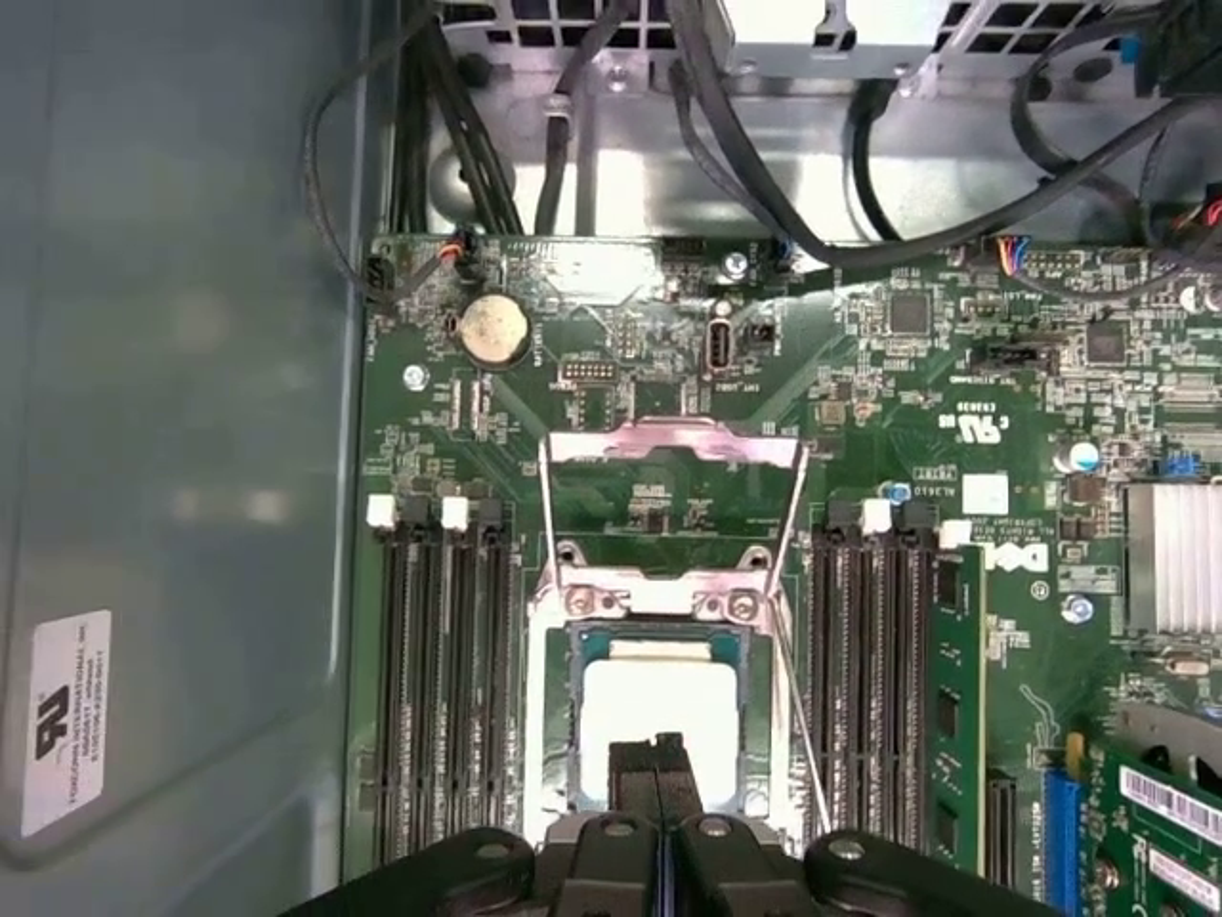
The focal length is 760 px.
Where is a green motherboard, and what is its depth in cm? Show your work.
Pixel: (642, 438)
Edges: (356, 547), (1145, 584)
Span in pixels = √((1145 - 356)² + (584 - 547)²) = 790 px
Real span ≈ 22.7 cm
Depth = focal length · real span / span in pixels = 760 · 22.7 / 790 = 21.8 cm
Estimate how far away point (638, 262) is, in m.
0.227
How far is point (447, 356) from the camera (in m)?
0.227
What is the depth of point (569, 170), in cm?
24.5
